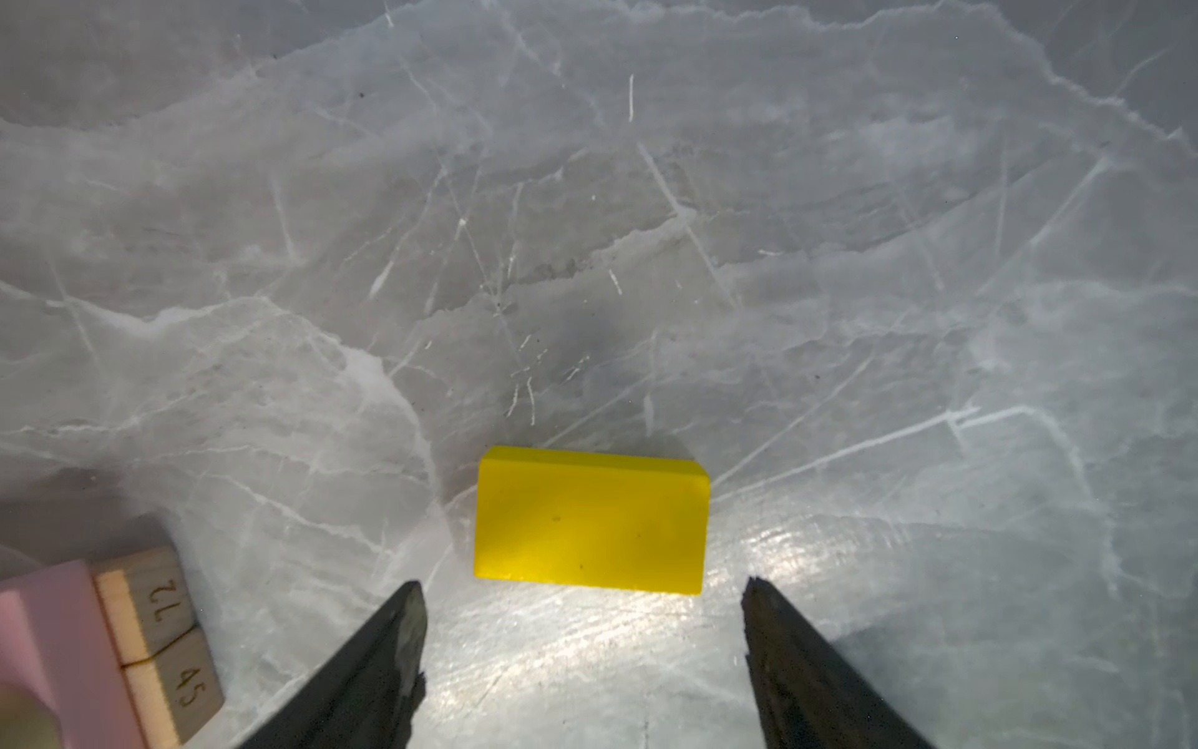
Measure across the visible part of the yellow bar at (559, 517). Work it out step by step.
True span ≈ 6.0 cm
Opposite edges: (478, 511), (705, 528)
Span in pixels = √((705 - 478)² + (528 - 511)²) = 228 px
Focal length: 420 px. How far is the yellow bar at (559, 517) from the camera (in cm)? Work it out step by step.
Distance = focal length · true span / span in pixels = 420 · 6.0 / 228 = 11.1 cm
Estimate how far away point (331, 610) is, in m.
0.128
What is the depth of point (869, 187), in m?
0.118
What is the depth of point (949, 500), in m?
0.122
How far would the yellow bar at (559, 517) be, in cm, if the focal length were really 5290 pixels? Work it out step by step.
Distance = focal length · true span / span in pixels = 5290 · 6.0 / 228 = 139.2 cm
